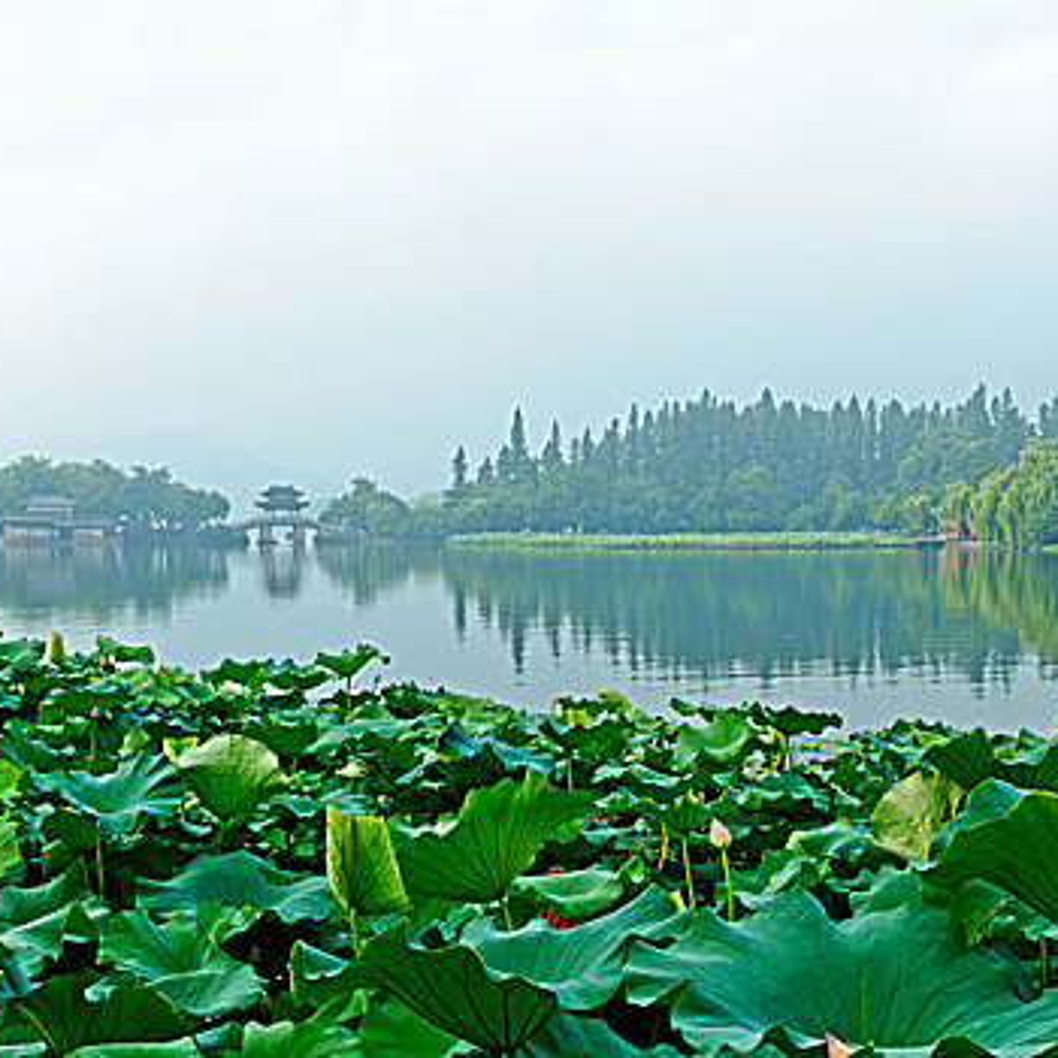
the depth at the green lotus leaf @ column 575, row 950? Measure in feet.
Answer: 8.7 feet
